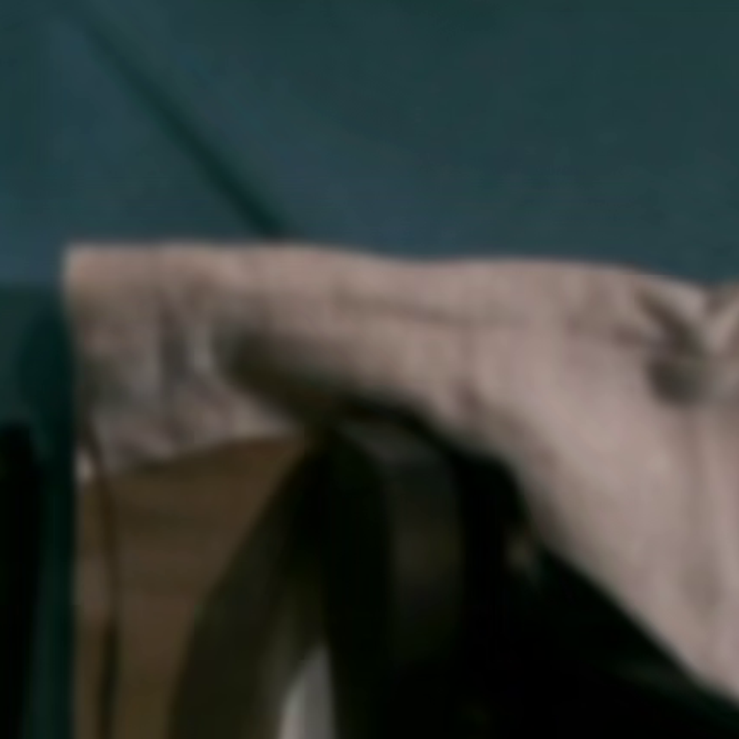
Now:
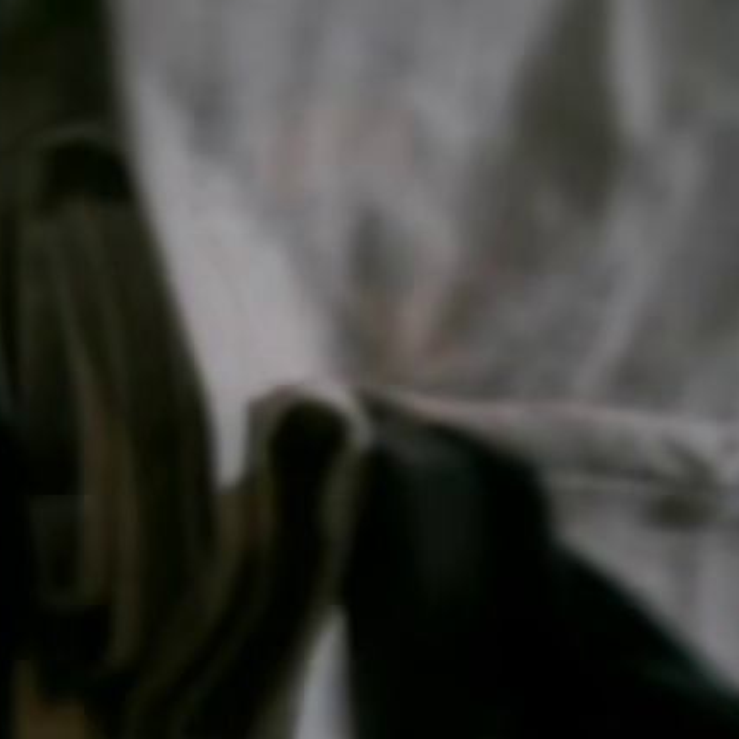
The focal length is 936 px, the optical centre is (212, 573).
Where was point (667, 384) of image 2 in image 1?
out of view
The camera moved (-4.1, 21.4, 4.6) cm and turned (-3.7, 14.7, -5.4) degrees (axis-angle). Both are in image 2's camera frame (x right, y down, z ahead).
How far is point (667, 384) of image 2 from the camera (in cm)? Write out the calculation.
Match in image 1: out of view, so can't triangulate
Depth by eye ≈ 13.0 cm
